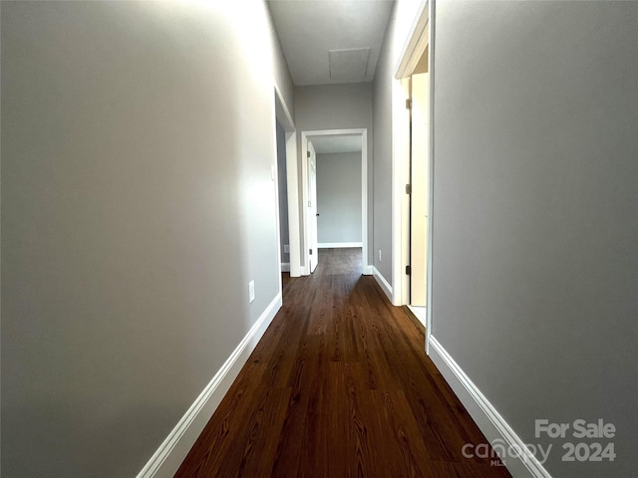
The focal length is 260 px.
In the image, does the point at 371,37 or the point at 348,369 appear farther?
the point at 371,37

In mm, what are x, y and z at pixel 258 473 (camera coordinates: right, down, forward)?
(-187, 726, 807)

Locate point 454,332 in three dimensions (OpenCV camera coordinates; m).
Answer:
(0.60, 0.42, 1.16)

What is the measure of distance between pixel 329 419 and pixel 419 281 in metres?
1.53

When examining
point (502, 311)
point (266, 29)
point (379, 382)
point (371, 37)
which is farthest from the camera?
point (371, 37)

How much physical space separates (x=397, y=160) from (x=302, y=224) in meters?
1.62

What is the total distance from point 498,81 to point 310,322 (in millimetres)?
1736

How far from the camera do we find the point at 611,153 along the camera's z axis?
50 cm

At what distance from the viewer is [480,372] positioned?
95 cm

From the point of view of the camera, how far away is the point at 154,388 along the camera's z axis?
722 millimetres

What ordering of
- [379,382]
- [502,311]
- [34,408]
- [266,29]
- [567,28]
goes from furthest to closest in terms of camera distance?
1. [266,29]
2. [379,382]
3. [502,311]
4. [567,28]
5. [34,408]

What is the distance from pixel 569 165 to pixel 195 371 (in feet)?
4.08

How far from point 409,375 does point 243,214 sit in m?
1.20

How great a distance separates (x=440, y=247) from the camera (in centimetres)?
130

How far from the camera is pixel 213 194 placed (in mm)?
1110

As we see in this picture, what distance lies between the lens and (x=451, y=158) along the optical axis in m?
1.17

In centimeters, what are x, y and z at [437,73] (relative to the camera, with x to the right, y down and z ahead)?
(58, -81, 128)

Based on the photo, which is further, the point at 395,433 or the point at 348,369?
the point at 348,369

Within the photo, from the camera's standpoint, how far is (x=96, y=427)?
550 millimetres

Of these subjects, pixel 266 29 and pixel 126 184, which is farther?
pixel 266 29

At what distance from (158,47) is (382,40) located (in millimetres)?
2565

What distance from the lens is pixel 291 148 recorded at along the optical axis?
11.1ft

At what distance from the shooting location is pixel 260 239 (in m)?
1.80
